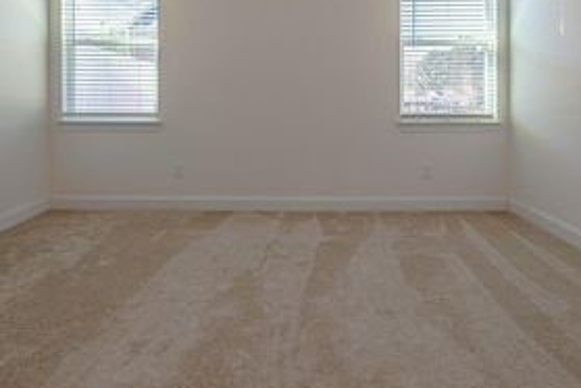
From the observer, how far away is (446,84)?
175 inches

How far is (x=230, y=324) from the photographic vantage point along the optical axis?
250cm

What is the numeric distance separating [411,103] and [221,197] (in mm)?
1923

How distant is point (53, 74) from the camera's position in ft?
14.9

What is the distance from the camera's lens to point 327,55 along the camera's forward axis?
14.4ft

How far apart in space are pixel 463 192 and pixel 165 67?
9.57ft

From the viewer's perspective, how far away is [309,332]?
2409 millimetres

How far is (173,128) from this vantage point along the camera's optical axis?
459cm

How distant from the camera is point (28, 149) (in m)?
4.35

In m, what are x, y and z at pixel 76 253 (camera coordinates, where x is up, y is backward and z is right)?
(-0.36, -3.55, -1.43)

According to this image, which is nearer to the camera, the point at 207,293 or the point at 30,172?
the point at 207,293

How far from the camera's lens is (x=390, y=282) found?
2983mm

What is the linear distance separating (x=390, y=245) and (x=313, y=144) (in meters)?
1.31

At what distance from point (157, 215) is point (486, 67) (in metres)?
3.22

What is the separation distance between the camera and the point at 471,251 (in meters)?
3.51

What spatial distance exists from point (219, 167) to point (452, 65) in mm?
2317

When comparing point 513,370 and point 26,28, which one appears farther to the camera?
point 26,28

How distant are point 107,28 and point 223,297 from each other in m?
2.93

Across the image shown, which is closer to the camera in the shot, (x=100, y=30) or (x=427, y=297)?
(x=427, y=297)

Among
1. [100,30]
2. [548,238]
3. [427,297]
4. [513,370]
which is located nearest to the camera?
[513,370]

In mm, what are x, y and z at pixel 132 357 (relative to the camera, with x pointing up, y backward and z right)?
(-628, -2221, -635)

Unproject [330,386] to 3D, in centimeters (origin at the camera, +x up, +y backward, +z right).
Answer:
(-67, -200, 15)

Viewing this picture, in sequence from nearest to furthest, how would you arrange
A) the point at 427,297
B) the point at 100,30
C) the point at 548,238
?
the point at 427,297 < the point at 548,238 < the point at 100,30
